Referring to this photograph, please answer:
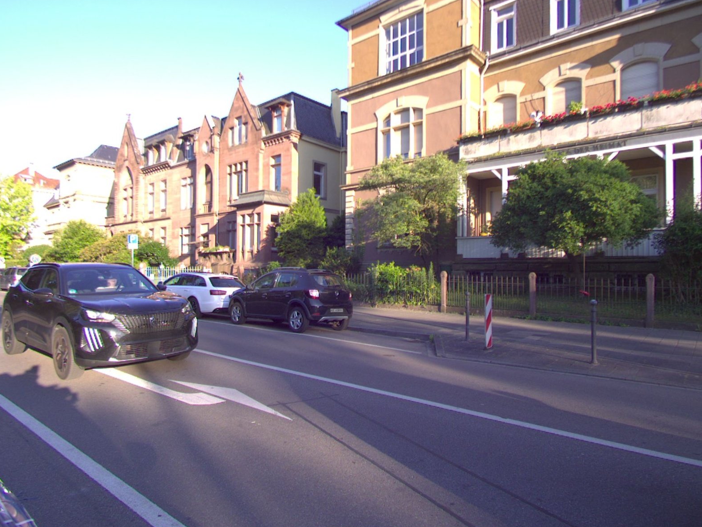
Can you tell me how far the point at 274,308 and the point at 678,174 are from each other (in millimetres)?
14746

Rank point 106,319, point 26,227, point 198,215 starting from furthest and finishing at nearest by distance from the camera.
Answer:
point 26,227, point 198,215, point 106,319

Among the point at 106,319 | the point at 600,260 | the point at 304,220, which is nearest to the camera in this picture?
the point at 106,319

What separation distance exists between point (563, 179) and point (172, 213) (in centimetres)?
3309

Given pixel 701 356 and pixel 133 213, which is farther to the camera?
pixel 133 213

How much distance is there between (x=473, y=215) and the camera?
17.5 m

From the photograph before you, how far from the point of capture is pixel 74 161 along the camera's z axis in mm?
50630

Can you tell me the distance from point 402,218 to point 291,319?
6463 millimetres

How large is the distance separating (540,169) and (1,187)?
230 ft

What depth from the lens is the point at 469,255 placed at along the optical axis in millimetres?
18846

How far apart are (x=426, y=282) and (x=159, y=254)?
26.0 m

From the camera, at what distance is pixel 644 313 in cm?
1223

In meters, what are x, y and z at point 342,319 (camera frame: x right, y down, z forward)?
(-0.22, 1.39, 11.41)

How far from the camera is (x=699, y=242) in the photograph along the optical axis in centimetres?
1146

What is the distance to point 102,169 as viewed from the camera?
53.3 meters

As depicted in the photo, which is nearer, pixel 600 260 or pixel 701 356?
pixel 701 356

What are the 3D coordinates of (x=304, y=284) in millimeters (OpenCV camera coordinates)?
(-1167, 496, 11060)

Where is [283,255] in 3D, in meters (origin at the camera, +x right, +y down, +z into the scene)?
(-3.80, -0.44, 24.87)

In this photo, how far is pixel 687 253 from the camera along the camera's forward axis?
39.8 feet

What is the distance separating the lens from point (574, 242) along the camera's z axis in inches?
479

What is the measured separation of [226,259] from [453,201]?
17.7 meters

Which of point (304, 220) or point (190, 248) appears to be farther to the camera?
point (190, 248)

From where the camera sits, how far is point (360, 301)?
1710 cm
